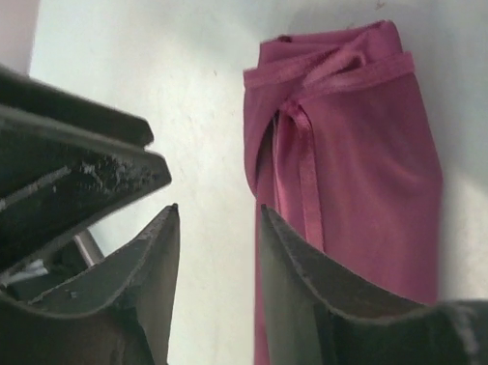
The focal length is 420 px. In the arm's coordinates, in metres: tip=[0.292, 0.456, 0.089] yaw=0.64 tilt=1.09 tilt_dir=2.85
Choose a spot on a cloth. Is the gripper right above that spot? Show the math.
Cloth: at (343, 170)
Going straight down, the gripper lands at: (320, 194)
Offset right in the image ≈ 0.010 m
Offset up in the image ≈ 0.011 m
Image right, in the arm's axes = (cos(yaw), sin(yaw)) = (cos(0.64), sin(0.64)) = (0.802, 0.597)
Image up, in the arm's axes = (-sin(yaw), cos(yaw)) = (-0.597, 0.802)
Move = offset right × image right + offset up × image up = 0.010 × (0.802, 0.597) + 0.011 × (-0.597, 0.802) = (0.001, 0.015) m
Goal = tip + move = (0.292, 0.456) + (0.001, 0.015) = (0.293, 0.471) m
Length of the move = √(0.001² + 0.015²) = 0.015 m
Lined up (within 0.02 m)? 0.015 < 0.02, so yes
